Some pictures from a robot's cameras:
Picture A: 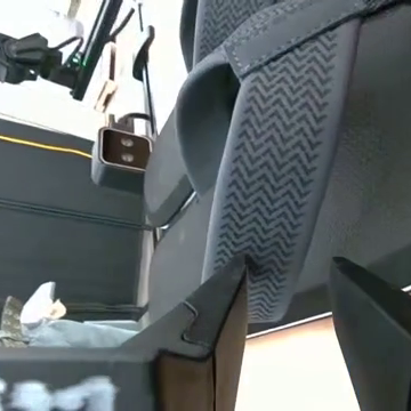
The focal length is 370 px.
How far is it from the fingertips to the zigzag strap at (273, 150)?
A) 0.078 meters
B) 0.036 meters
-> B)
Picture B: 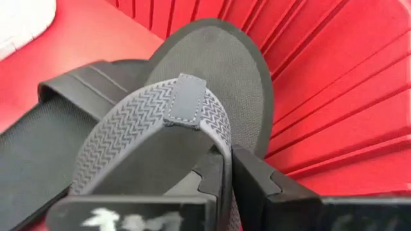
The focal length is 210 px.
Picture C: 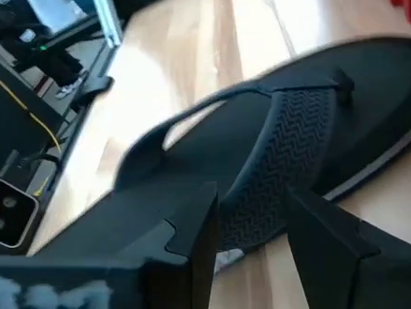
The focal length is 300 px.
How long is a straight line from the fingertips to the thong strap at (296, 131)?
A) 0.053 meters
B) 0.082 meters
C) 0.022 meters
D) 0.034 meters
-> D)
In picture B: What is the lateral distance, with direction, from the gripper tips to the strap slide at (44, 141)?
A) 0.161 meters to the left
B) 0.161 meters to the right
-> A)
